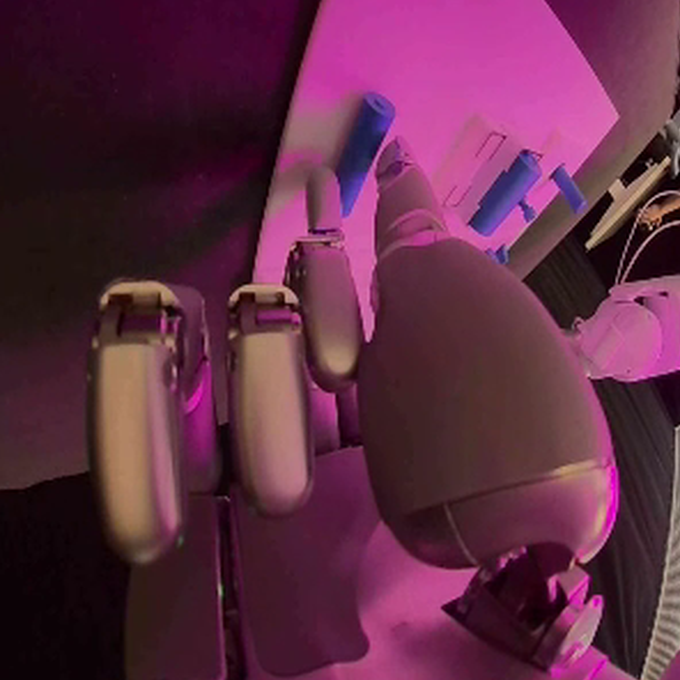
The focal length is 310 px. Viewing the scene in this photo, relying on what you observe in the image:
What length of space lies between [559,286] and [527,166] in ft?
6.56

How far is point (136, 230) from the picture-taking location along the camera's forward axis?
0.12 meters

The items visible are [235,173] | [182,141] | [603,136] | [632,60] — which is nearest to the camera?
[182,141]

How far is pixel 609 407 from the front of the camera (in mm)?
1486

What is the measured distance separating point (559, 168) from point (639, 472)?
91.70 inches

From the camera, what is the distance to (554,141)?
19.7 cm

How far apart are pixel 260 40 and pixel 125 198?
7.3 cm

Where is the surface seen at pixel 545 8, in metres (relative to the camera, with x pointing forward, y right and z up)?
(0.092, 0.100, 0.130)

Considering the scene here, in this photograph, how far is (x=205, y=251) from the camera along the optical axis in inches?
5.77

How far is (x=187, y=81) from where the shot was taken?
80 mm

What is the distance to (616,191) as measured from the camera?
44.09 inches

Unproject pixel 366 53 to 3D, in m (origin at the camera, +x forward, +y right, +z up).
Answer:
(0.092, 0.007, 0.083)

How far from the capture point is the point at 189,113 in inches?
3.51

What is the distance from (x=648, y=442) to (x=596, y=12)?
281.6cm

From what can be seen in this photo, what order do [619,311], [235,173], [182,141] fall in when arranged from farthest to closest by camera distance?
[619,311] > [235,173] > [182,141]

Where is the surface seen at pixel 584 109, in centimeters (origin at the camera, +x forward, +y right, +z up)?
(18.0, 21.3, 15.5)

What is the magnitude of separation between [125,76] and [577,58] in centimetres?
24.9

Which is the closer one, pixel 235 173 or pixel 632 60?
pixel 235 173

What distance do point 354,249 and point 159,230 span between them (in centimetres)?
12.0

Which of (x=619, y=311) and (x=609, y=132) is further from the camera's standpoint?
(x=619, y=311)

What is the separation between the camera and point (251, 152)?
0.11 metres

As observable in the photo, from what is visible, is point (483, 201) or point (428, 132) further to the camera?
point (483, 201)

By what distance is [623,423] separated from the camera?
4.959ft
